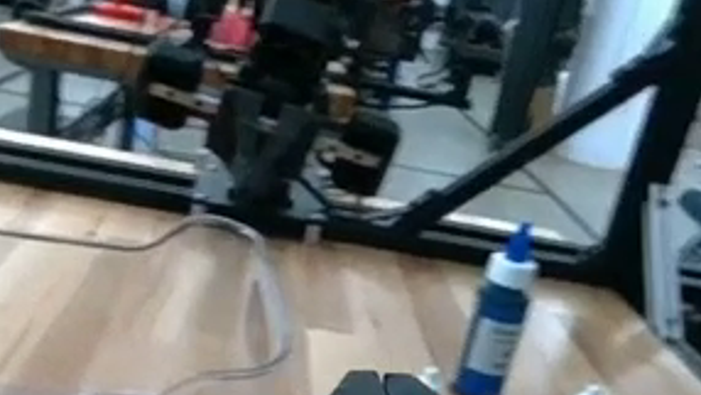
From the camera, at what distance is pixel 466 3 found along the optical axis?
11.433ft

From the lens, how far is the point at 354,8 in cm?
58.5

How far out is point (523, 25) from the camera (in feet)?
11.218

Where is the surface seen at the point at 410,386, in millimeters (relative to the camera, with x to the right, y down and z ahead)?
(8, 24, 99)

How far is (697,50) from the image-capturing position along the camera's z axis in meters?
0.749

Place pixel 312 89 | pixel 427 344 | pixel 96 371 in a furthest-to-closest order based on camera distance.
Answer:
1. pixel 312 89
2. pixel 427 344
3. pixel 96 371

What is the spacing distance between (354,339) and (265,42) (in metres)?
0.210

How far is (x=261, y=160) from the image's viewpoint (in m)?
0.551

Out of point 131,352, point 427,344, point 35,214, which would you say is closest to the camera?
point 131,352

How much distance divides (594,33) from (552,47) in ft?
1.437

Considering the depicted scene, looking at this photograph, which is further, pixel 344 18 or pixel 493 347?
pixel 344 18

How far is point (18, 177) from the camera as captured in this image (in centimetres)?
64.9

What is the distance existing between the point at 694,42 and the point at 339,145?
37.1cm

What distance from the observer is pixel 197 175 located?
0.700 m

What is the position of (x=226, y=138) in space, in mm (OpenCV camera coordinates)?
(-86, -40, 551)

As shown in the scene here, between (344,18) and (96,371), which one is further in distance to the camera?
(344,18)

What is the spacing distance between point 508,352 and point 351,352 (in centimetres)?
9.6

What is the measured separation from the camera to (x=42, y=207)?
2.009 feet

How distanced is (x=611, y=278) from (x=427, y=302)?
0.769 feet

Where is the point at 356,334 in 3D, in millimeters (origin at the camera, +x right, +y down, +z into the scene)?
(4, 90, 515)

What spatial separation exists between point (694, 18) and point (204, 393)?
0.575 meters

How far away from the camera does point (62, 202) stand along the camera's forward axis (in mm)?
633

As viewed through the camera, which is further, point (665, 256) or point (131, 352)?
point (665, 256)
